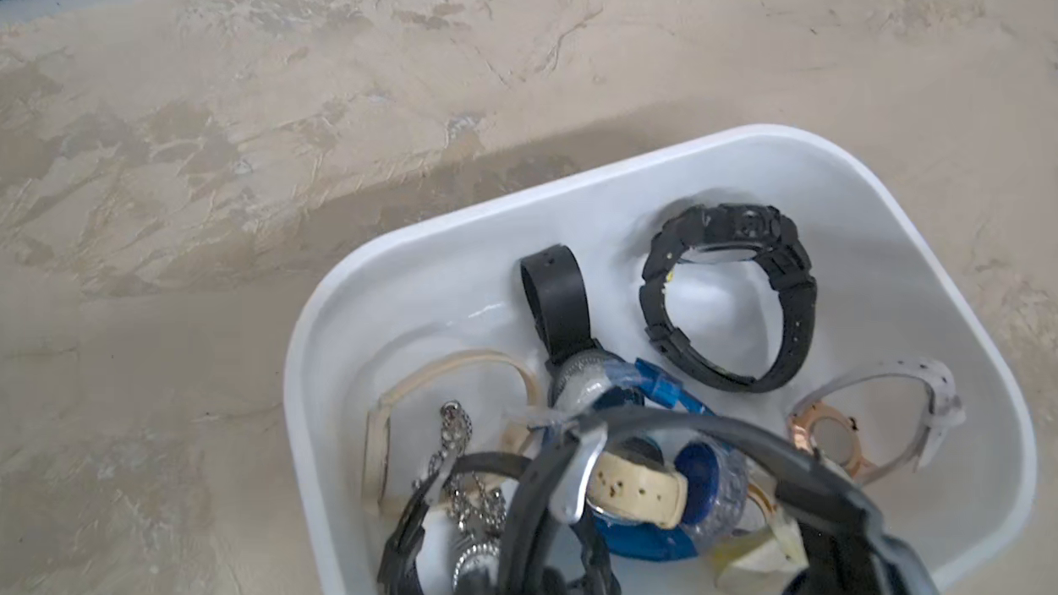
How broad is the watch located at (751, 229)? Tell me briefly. The width of the watch located at (751, 229) is 3.0 inches.
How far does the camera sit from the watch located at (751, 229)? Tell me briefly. The range from the camera to the watch located at (751, 229) is 9.0 inches.
